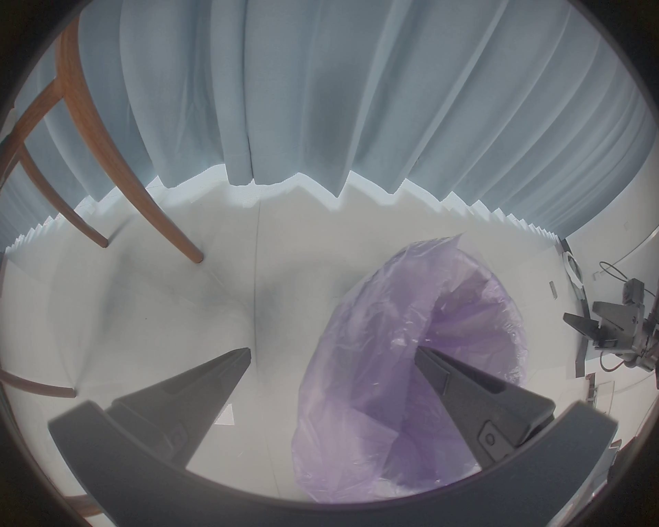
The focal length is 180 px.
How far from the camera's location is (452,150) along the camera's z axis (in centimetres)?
38.1

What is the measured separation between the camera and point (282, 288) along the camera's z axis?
1.128 ft

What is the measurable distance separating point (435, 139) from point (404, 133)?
133mm

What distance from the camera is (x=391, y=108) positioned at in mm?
297

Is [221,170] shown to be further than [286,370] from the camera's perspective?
Yes

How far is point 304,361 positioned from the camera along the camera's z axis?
0.30 m

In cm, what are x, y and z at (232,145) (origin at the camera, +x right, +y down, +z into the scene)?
(-19.6, -24.0, 29.0)

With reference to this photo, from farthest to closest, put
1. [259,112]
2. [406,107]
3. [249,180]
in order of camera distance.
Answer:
[249,180]
[406,107]
[259,112]

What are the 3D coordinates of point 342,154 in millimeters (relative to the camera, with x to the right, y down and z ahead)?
(27, -232, 340)

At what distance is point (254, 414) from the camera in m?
0.24

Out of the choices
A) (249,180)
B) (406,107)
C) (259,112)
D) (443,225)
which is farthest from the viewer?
(443,225)

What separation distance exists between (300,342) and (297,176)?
0.42 metres

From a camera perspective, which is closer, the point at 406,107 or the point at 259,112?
the point at 259,112

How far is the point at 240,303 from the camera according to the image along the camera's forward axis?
0.32 m

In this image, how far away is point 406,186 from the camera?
55.9cm

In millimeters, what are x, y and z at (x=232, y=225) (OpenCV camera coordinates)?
(-224, -88, 372)

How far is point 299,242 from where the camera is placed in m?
0.39

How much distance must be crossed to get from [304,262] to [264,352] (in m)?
0.20

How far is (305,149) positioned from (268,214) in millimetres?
180

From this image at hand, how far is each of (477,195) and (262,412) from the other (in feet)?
2.89

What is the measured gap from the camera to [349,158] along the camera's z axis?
348mm

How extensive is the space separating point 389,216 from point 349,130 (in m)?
0.26

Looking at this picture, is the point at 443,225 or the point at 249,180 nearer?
the point at 249,180
